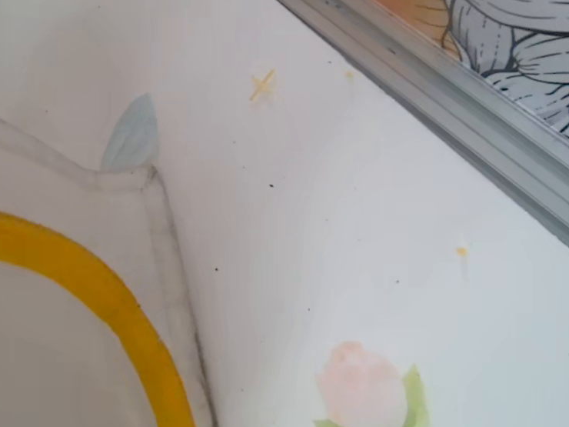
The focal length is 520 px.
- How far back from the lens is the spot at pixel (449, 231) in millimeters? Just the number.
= 290
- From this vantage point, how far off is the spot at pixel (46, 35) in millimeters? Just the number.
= 378
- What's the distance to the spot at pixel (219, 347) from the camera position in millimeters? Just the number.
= 294
